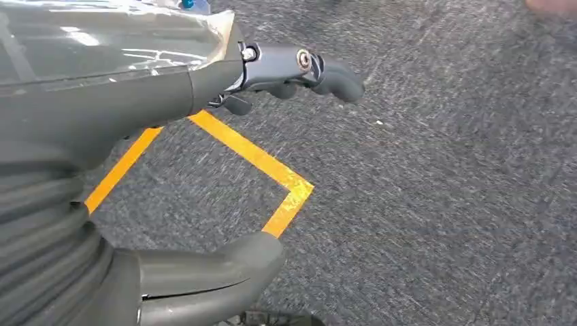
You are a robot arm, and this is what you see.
What's the z-distance of the point at 263,190 from the camera?
Answer: around 55.9cm
Compute the depth of the point at 294,254 in camera coordinates.
Answer: around 52.0cm
How far back from the lens is the point at 222,182?
Answer: around 57.3cm
How far into the scene is the point at 533,128, counting from the camera?
Answer: around 53.9cm
Straight-line distance, the point at 533,128 to the point at 263,190?
Answer: around 52.0cm
What is the depth value of the point at 360,212?
Answer: around 52.9cm
What's the length of the vector from the point at 324,225 to the point at 360,212?
Answer: around 7.1cm
